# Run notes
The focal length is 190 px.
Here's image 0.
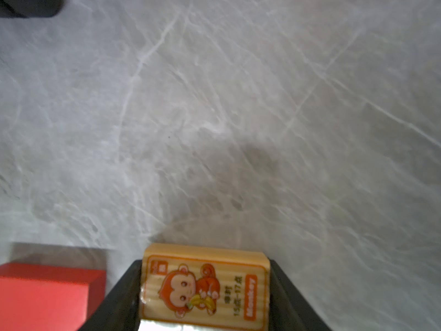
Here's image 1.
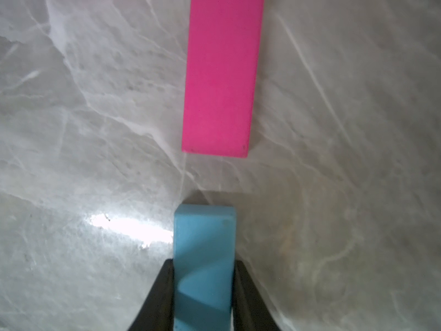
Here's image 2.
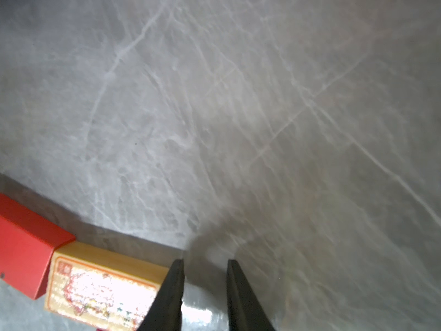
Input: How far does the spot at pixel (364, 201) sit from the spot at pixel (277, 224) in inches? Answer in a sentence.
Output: From the spot at pixel (277, 224) to the spot at pixel (364, 201) it is 1.7 inches.
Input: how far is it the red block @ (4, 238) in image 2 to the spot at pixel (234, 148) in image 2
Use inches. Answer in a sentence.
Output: The real-world distance between the red block @ (4, 238) in image 2 and the spot at pixel (234, 148) in image 2 is approximately 5.2 inches.
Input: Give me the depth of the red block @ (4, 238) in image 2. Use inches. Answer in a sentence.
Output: The red block @ (4, 238) in image 2 has a depth from the camera of 3.6 inches.
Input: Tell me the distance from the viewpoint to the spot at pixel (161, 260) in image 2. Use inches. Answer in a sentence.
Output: The z-distance from the camera to the spot at pixel (161, 260) in image 2 is 4.0 inches.
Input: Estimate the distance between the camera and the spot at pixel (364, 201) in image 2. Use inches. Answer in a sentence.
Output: From the lens, the spot at pixel (364, 201) in image 2 is about 3.9 inches away.
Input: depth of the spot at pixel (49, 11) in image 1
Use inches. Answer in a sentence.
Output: The scene depth at the spot at pixel (49, 11) in image 1 is 3.4 inches.
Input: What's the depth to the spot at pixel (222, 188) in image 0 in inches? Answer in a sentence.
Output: The z-distance from the camera to the spot at pixel (222, 188) in image 0 is 4.2 inches.
